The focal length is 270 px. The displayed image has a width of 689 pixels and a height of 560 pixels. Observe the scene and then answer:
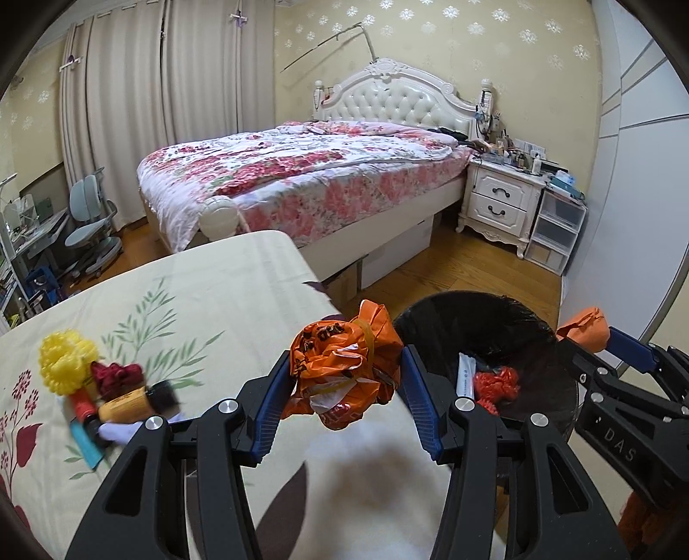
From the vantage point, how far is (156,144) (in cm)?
183.8

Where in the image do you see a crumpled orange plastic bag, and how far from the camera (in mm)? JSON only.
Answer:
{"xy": [345, 366], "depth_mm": 98}

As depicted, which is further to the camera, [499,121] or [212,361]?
[499,121]

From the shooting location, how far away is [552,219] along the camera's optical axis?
1.292 metres

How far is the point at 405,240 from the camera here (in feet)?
4.426

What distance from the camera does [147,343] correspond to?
0.200 meters

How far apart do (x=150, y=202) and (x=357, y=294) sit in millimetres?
1034

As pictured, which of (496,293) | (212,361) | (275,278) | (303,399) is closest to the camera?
(303,399)

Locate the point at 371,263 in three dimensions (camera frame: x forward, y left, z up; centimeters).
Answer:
(121.2, -11.6, 12.1)

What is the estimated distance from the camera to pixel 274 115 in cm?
270.0

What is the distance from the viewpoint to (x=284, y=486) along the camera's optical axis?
4.86 inches

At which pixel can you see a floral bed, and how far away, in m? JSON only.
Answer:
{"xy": [302, 172], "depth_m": 0.717}

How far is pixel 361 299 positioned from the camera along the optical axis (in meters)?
1.221

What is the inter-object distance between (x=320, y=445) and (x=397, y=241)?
122.5cm

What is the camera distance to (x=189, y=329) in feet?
0.719

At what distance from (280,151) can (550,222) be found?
1659 millimetres

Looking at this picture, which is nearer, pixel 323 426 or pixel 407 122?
pixel 323 426

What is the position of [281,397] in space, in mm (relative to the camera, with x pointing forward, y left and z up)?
(92, 24, -41)

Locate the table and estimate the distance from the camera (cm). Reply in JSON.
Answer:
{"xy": [241, 276], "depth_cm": 28.7}

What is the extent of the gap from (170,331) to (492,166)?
1.803m
